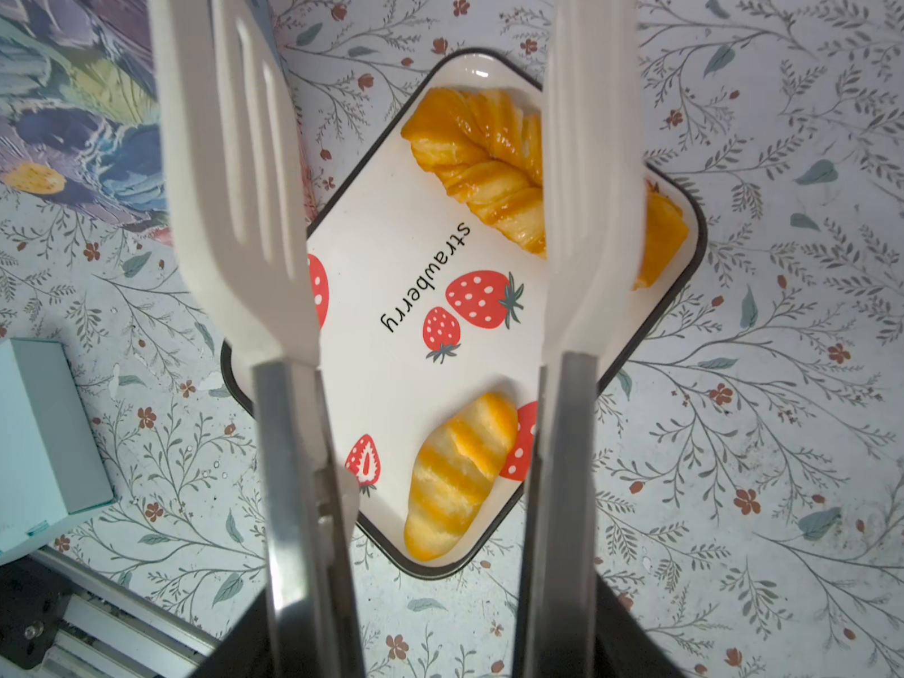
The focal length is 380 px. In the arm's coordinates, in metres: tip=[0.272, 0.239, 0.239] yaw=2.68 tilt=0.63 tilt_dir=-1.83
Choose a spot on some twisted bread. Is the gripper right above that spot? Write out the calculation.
Twisted bread: pixel (485, 159)
Going straight down, the gripper lands at: (470, 444)
Offset right in the picture: about 0.016 m
Offset up in the picture: about 0.204 m
Picture right, in the arm's axes = (cos(yaw), sin(yaw)) = (cos(2.68), sin(2.68)) = (-0.895, 0.445)
Picture up, in the arm's axes = (-sin(yaw), cos(yaw)) = (-0.445, -0.895)
Move = offset right * picture right + offset up * picture up = 0.016 * (-0.895, 0.445) + 0.204 * (-0.445, -0.895) = (-0.105, -0.175) m
Target = tip + move = (0.272, 0.239) + (-0.105, -0.175) = (0.167, 0.064) m
Length of the move = sqrt((-0.105)^2 + (-0.175)^2) = 0.204 m
Lined up (within 0.02 m)? 0.204 >= 0.02, so no
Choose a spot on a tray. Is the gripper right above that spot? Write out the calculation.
Tray: pixel (397, 281)
Going straight down, the gripper lands at: (470, 444)
Offset right in the picture: about -0.062 m
Offset up in the picture: about 0.124 m
Picture right, in the arm's axes = (cos(yaw), sin(yaw)) = (cos(2.68), sin(2.68)) = (-0.895, 0.445)
Picture up, in the arm's axes = (-sin(yaw), cos(yaw)) = (-0.445, -0.895)
Move = offset right * picture right + offset up * picture up = -0.062 * (-0.895, 0.445) + 0.124 * (-0.445, -0.895) = (0.000, -0.139) m
Target = tip + move = (0.272, 0.239) + (0.000, -0.139) = (0.272, 0.100) m
Length of the move = sqrt(0.000^2 + (-0.139)^2) = 0.139 m
Lined up (within 0.02 m)? 0.139 >= 0.02, so no
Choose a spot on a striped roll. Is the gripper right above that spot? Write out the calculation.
Striped roll: pixel (456, 470)
Going straight down, the gripper lands at: (470, 444)
Offset right in the picture: about -0.010 m
Offset up in the picture: about -0.016 m
Picture right, in the arm's axes = (cos(yaw), sin(yaw)) = (cos(2.68), sin(2.68)) = (-0.895, 0.445)
Picture up, in the arm's axes = (-sin(yaw), cos(yaw)) = (-0.445, -0.895)
Move = offset right * picture right + offset up * picture up = -0.010 * (-0.895, 0.445) + (-0.016) * (-0.445, -0.895) = (0.016, 0.010) m
Target = tip + move = (0.272, 0.239) + (0.016, 0.010) = (0.288, 0.249) m
Length of the move = sqrt(0.016^2 + 0.010^2) = 0.019 m
Lined up (within 0.02 m)? 0.019 < 0.02, so yes
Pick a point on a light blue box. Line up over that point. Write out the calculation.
Light blue box: pixel (10, 447)
Going straight down, the gripper lands at: (470, 444)
Offset right in the picture: about -0.375 m
Offset up in the picture: about -0.005 m
Picture right, in the arm's axes = (cos(yaw), sin(yaw)) = (cos(2.68), sin(2.68)) = (-0.895, 0.445)
Picture up, in the arm's axes = (-sin(yaw), cos(yaw)) = (-0.445, -0.895)
Move = offset right * picture right + offset up * picture up = -0.375 * (-0.895, 0.445) + (-0.005) * (-0.445, -0.895) = (0.338, -0.162) m
Target = tip + move = (0.272, 0.239) + (0.338, -0.162) = (0.610, 0.077) m
Length of the move = sqrt(0.338^2 + (-0.162)^2) = 0.375 m
Lined up already (within 0.02 m)? 0.375 >= 0.02, so no
